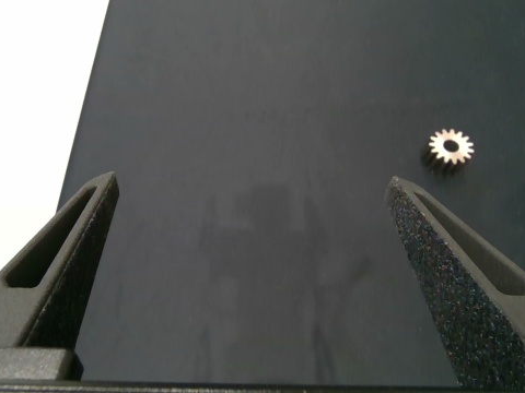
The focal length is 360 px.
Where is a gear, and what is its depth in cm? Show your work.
Location: (447, 153)
Edge pixels: (434, 170), (461, 132)
Span in pixels = sqrt((461 - 434)**2 + (170 - 132)**2) = 47 px
True span ~ 4.7 cm
Distance = focal length * true span / span in pixels = 360 * 4.7 / 47 = 36.0 cm
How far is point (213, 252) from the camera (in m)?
0.38
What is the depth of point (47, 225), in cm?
9.3
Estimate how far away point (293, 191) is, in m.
0.40
